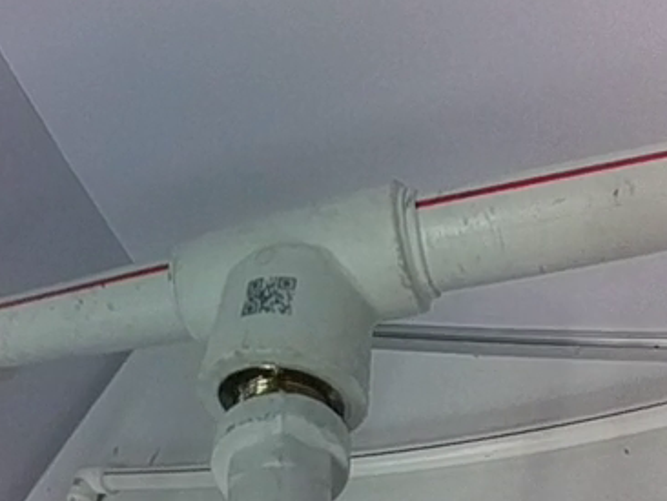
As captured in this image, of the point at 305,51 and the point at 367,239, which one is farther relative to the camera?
the point at 305,51

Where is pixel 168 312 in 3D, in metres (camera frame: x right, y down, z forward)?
(-0.044, 0.017, 0.163)

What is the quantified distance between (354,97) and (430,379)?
29.5cm

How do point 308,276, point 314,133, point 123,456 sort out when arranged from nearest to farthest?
point 308,276, point 314,133, point 123,456

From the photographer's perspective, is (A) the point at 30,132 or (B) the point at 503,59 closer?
(B) the point at 503,59

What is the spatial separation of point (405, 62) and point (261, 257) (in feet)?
1.321

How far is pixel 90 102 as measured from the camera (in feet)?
2.264

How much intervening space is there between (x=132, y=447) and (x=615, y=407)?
1.761 feet

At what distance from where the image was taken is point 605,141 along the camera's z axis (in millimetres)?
475

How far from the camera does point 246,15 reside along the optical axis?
0.532 meters

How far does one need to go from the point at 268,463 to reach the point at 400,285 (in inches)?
2.25

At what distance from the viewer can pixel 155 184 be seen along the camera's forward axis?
2.442 feet

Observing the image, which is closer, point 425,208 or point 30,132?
point 425,208

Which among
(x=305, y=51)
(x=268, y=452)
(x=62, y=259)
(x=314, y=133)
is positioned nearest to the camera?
(x=268, y=452)

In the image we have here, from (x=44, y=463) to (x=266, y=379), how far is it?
75.5 centimetres

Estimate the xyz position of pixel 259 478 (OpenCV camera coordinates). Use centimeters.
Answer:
(-1.1, 3.7, 9.6)

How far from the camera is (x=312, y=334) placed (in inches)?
4.88

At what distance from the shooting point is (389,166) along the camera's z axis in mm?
584

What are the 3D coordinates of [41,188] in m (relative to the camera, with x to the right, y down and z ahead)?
(-0.381, -0.082, 0.759)

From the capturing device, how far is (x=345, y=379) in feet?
0.409

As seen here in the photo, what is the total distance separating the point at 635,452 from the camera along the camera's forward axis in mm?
476

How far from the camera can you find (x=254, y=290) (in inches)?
5.22

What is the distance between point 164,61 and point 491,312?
0.427 metres
